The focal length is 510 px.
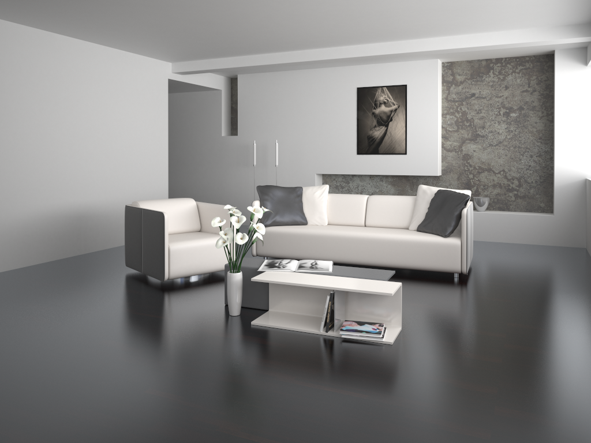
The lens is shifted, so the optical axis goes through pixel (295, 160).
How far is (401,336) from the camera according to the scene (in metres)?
3.24

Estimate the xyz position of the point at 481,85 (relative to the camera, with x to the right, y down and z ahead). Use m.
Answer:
(2.60, -1.05, 7.11)

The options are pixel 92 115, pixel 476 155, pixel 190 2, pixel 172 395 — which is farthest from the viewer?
pixel 476 155

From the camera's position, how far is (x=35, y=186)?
17.6ft

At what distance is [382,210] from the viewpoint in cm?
557

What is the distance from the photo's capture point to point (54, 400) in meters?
2.39

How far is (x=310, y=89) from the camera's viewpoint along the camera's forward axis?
7.90 m

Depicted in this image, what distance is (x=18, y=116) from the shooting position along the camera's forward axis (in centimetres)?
519

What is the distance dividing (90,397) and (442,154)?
594 centimetres

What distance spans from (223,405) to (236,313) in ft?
4.30

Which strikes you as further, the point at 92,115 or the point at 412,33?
the point at 92,115

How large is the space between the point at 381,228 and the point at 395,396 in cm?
306

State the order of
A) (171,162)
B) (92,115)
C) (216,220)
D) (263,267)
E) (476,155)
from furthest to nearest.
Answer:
1. (171,162)
2. (476,155)
3. (92,115)
4. (263,267)
5. (216,220)

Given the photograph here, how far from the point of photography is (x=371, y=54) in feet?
20.1

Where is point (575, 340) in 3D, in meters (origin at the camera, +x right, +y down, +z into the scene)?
(1.75, 1.12, 3.17)

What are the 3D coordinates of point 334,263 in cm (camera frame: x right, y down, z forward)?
(41, 110, 541)

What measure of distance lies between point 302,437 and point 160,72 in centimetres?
594

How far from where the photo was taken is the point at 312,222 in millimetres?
5705

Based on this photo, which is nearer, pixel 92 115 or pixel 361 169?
pixel 92 115

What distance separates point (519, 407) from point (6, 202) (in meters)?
4.83

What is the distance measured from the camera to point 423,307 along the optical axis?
3.87 m

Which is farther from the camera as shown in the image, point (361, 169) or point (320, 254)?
point (361, 169)

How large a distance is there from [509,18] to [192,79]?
4672 millimetres
